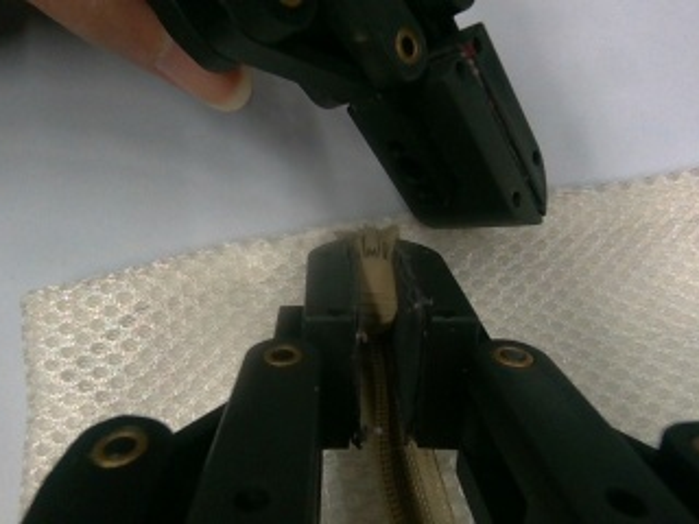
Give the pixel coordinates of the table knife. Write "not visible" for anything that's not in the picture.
not visible

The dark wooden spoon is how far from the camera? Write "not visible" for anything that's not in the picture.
not visible

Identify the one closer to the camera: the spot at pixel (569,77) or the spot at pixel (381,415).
The spot at pixel (381,415)

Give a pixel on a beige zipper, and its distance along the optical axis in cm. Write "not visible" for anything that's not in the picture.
(376,287), 9.3 centimeters

